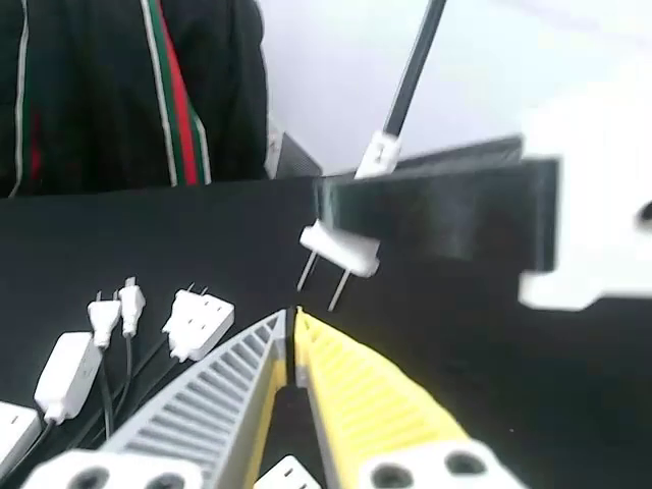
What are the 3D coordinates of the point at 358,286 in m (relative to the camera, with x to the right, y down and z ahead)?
(0.044, 0.048, 0.462)

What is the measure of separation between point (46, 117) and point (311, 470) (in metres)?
0.43

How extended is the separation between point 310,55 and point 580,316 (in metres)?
0.83

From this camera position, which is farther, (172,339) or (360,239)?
(172,339)

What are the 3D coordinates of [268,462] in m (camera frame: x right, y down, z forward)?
(-0.030, 0.145, 0.301)

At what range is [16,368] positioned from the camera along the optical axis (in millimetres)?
314

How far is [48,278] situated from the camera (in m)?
0.38

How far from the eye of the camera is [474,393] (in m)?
0.39

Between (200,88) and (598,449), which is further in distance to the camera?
(200,88)

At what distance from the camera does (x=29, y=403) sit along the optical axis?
0.30 meters

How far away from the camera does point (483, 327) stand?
45.3 cm

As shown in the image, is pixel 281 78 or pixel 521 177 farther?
pixel 281 78

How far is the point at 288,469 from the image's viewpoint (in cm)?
28.1

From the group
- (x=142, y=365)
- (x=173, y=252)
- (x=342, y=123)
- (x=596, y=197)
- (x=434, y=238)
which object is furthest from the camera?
(x=342, y=123)

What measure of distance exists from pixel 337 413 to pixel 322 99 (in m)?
1.08

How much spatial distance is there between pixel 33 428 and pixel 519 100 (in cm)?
78.0

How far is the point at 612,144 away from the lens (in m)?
0.09

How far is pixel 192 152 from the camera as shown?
59.2cm

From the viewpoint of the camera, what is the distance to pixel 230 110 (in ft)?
2.07

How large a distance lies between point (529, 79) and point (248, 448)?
0.80 metres

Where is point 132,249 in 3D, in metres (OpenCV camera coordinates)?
(-0.169, 0.010, 0.432)

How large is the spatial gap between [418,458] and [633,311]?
22.41 inches

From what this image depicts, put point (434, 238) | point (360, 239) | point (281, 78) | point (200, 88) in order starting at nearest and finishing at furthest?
point (434, 238) → point (360, 239) → point (200, 88) → point (281, 78)
